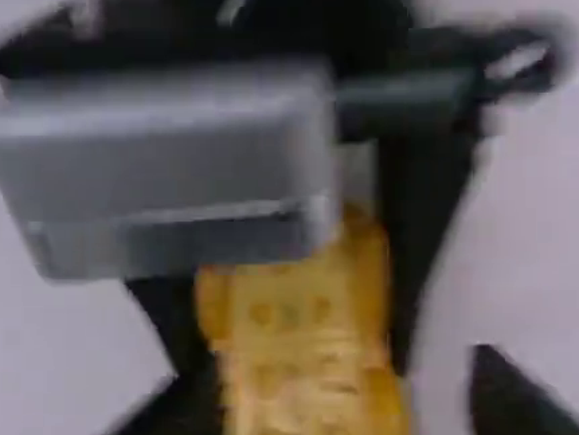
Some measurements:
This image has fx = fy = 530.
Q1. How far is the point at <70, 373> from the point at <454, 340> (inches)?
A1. 5.0 inches

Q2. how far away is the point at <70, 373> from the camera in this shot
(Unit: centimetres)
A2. 18.1 centimetres

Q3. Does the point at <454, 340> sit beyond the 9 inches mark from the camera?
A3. no

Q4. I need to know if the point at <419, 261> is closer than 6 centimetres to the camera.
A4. no

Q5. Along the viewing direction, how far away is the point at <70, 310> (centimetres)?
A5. 18.9 centimetres

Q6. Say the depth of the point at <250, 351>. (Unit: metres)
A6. 0.144 metres

